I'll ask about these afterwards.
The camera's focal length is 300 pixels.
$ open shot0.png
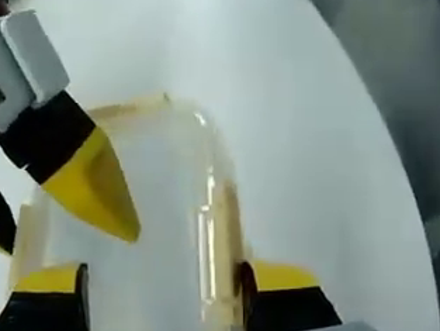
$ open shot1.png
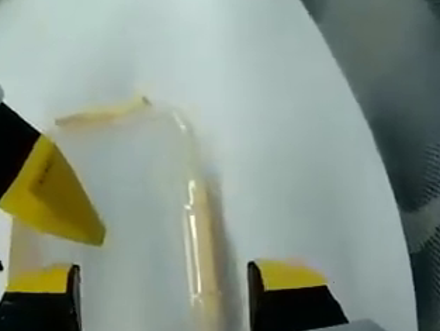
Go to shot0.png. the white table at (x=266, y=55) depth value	10.4 inches.
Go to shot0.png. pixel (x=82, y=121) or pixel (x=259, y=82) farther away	Pixel (x=259, y=82).
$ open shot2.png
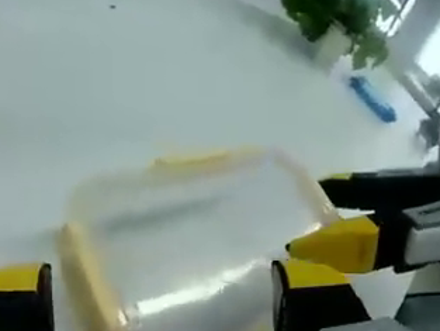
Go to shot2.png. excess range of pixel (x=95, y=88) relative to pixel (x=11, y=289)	8.1 inches.
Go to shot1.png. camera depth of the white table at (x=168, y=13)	12.1 inches.
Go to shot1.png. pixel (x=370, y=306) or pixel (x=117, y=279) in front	Pixel (x=370, y=306).
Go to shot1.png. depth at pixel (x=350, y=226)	7.5 inches.
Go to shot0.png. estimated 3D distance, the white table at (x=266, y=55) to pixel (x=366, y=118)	4.3 inches.
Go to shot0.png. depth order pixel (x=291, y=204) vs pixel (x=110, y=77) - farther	Pixel (x=110, y=77).
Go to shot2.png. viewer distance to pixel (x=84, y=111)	9.9 inches.
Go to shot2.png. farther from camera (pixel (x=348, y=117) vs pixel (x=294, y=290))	Pixel (x=348, y=117).
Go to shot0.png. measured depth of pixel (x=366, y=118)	8.6 inches.
